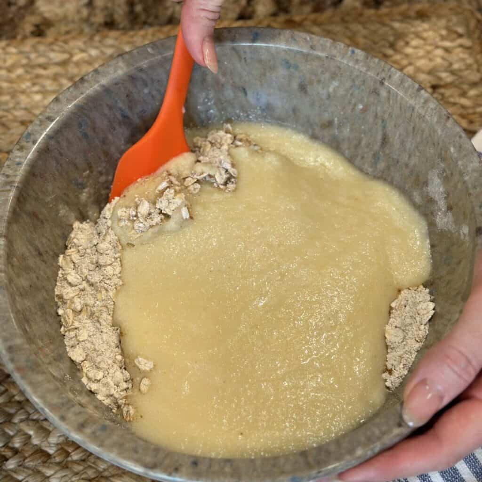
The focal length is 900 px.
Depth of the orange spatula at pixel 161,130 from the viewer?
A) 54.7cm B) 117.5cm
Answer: A
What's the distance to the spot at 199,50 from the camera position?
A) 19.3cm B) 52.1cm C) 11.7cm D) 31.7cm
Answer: B
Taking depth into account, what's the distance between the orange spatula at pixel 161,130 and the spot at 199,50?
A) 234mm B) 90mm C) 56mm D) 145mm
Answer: C
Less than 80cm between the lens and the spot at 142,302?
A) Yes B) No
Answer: A
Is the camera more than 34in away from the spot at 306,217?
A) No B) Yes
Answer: A
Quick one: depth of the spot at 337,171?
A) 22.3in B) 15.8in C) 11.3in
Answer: A
